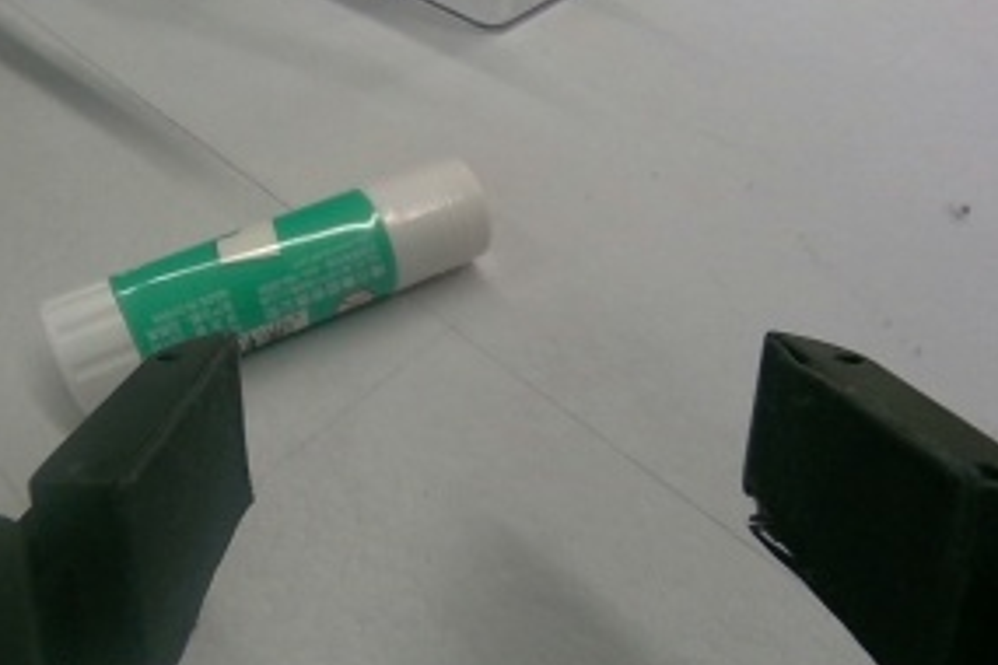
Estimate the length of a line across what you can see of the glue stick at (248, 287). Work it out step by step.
True size ≈ 9.5 cm
Edges: (60, 359), (482, 198)
Apparent size = sqrt((482 - 60)^2 + (359 - 198)^2) = 452 px
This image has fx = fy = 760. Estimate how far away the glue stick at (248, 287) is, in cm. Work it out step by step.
Depth = focal length * true size / apparent size = 760 * 9.5 / 452 = 16.0 cm
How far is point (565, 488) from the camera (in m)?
0.153
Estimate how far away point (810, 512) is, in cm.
8.7
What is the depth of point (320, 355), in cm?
17.3
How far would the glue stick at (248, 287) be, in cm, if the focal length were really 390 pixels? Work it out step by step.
Depth = focal length * true size / apparent size = 390 * 9.5 / 452 = 8.2 cm
